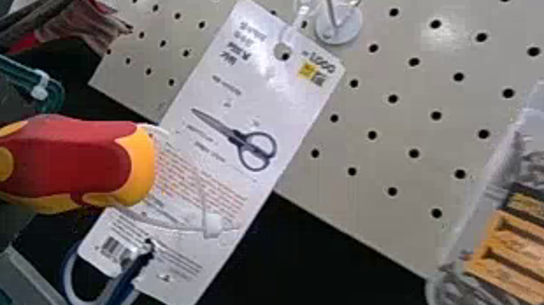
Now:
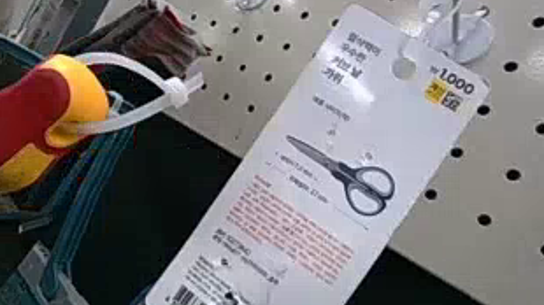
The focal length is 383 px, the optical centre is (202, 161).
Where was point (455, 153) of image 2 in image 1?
[333, 119]
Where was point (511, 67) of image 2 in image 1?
[374, 48]
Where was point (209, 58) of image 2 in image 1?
[131, 35]
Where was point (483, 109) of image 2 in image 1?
[354, 82]
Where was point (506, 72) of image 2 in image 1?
[369, 53]
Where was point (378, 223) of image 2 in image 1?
[264, 176]
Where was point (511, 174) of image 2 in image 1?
[371, 134]
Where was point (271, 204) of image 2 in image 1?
[179, 165]
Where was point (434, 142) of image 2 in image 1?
[305, 112]
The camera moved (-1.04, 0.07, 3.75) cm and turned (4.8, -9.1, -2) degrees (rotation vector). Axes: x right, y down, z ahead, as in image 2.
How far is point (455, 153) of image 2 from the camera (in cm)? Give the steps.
In image 1: (333, 119)
Lens distortion: small
With the camera's turn undone = (333, 119) rotated by (-4.8, 9.1, 2) degrees = (406, 155)
Disparity in x = 406 − 455 = -49 px
Pixels from centre = 406 − 202 = 204 px
Depth = (focal length × move right − pixels from centre × move ahead) / disparity = (383 × (-1.04) − 204 × 3.75) / (-49) = (-398.32 − 765) / (-49) = -1163.32 / (-49) = 23.7 cm
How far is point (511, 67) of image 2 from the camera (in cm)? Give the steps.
In image 1: (374, 48)
Lens distortion: small
With the camera's turn undone = (374, 48) rotated by (-4.8, 9.1, 2) degrees = (452, 81)
Disparity in x = 452 − 511 = -59 px
Pixels from centre = 452 − 202 = 250 px
Depth = (focal length × move right − pixels from centre × move ahead) / disparity = (383 × (-1.04) − 250 × 3.75) / (-59) = (-398.32 − 937.5) / (-59) = -1335.82 / (-59) = 22.6 cm
